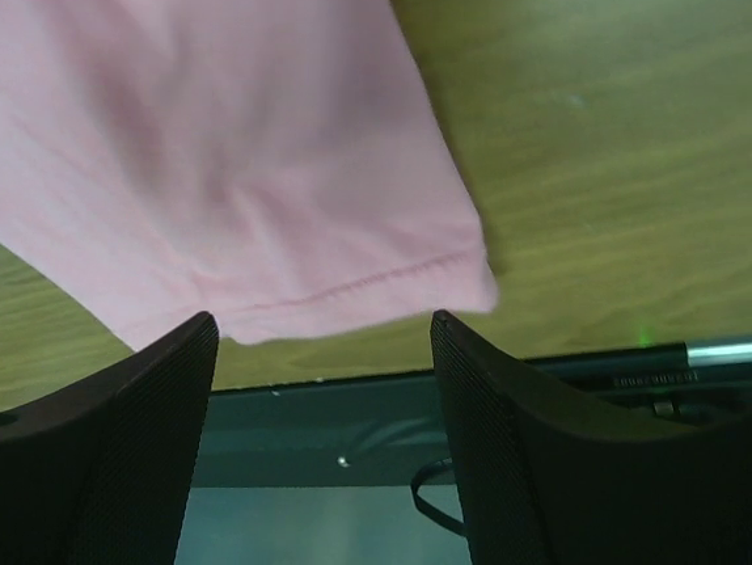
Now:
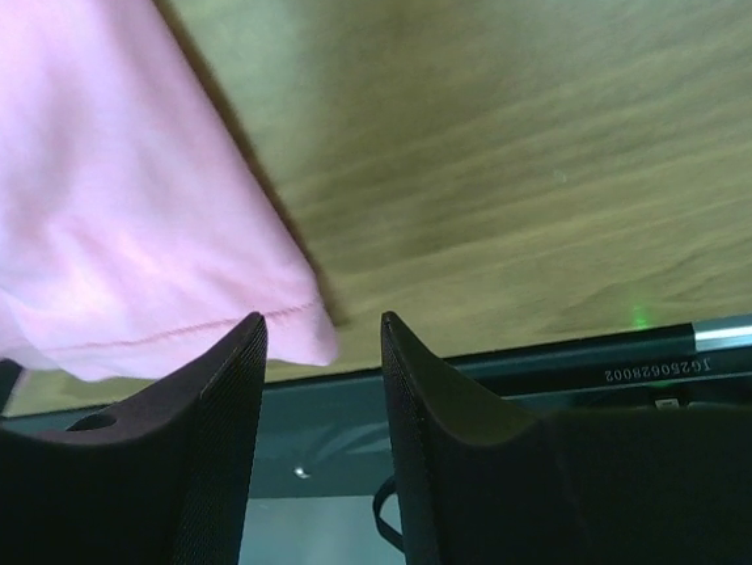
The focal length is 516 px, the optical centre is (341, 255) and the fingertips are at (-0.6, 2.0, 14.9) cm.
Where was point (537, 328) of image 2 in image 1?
[562, 341]
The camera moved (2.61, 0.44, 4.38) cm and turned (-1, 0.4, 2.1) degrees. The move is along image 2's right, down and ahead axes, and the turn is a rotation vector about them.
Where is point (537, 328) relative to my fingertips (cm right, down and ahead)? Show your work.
In image 1: (562, 341)
Lens distortion: small
Corrected for the turn = (562, 341) rotated by (1, -0.4, -2.1) degrees = (560, 323)
Parallax in x = 560 - 537 = 23 px
Pixels from centre = 560 - 341 = 219 px
Depth = (focal length × move right - pixels from centre × move ahead) / parallax = (516 × 2.61 - 219 × 4.38) / 23 = (1346.76 - 959.22) / 23 = 387.54 / 23 = 16.8 cm
Right of the camera = (x - centre x) × depth / focal length = (537 - 341) × 16.8 / 516 = 6.4 cm
Down from the camera = (y - centre y) × depth / focal length = (328 - 255) × 16.8 / 516 = 2.4 cm
Offset = (right, down, depth) - fingertips = (6.4, 2.4, 16.8) - (-0.6, 2.0, 14.9) = (7.0, 0.4, 1.9) cm
If I closed now, would that point be between the fingertips? no
